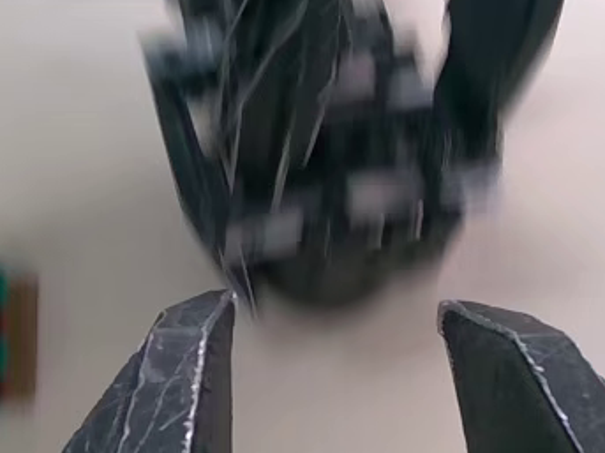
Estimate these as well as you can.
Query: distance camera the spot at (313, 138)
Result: Approximately 16.2 centimeters.
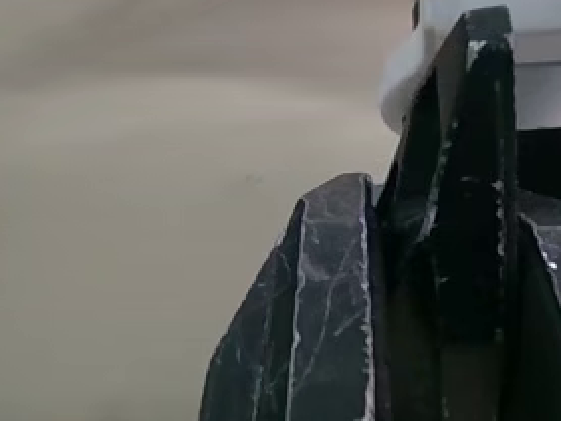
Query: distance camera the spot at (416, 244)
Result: Approximately 7.7 centimeters.
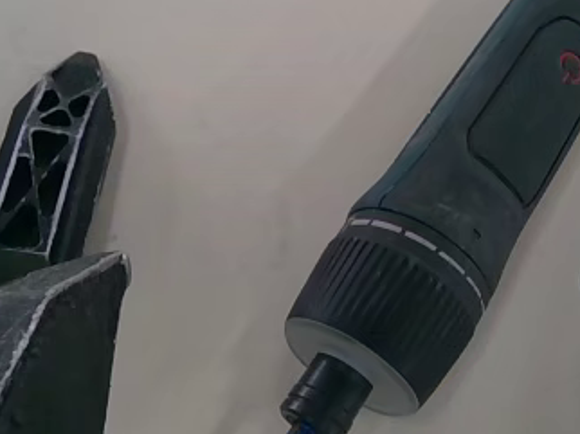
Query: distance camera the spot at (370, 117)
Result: Approximately 19.9 centimeters.
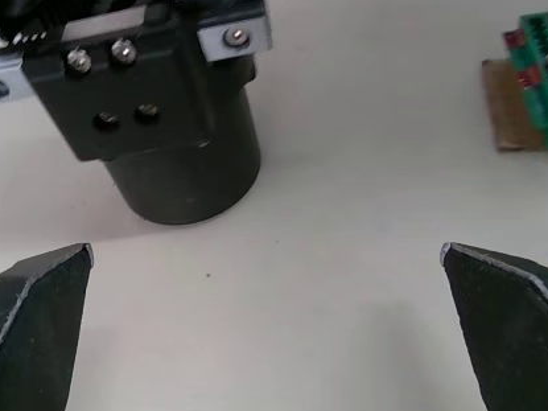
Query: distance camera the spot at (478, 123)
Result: Approximately 16.2 centimeters.
